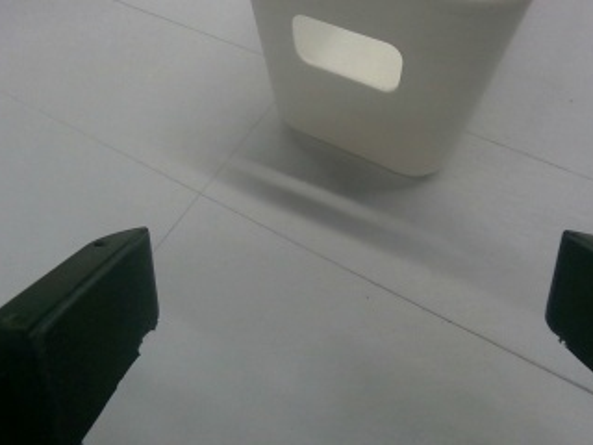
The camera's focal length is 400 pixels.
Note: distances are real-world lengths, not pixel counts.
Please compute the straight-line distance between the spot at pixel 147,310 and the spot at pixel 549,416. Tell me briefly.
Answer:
Estimated: 14.2 cm.
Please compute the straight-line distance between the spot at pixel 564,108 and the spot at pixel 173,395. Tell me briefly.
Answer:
Estimated: 22.7 cm.
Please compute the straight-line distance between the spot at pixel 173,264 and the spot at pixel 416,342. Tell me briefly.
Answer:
Estimated: 10.6 cm.
